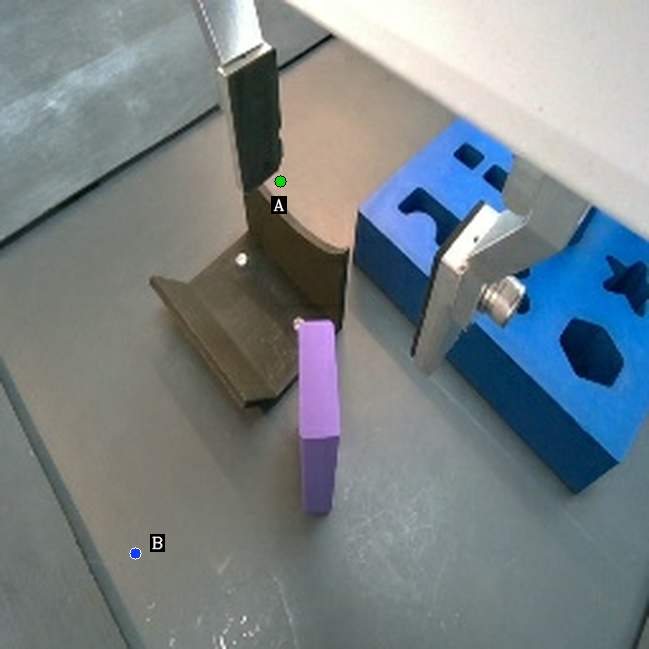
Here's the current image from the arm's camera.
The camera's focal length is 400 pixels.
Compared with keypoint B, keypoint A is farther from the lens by 0.161 m.
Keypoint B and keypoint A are 0.293 m apart.
